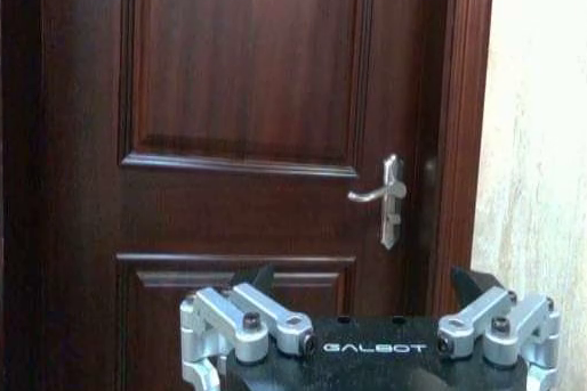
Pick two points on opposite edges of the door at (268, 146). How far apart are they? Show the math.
True size: about 71.9 cm
Opposite edges: (44, 145), (415, 147)
Apparent size = sqrt((415 - 44)^2 + (147 - 145)^2) = 371 px
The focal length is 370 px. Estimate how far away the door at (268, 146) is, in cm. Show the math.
Depth = focal length * true size / apparent size = 370 * 71.9 / 371 = 71.7 cm
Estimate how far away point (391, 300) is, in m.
0.841
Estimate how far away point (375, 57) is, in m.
0.797
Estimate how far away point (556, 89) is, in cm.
77.9
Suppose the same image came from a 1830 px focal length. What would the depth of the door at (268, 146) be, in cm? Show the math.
Depth = focal length * true size / apparent size = 1830 * 71.9 / 371 = 354.7 cm
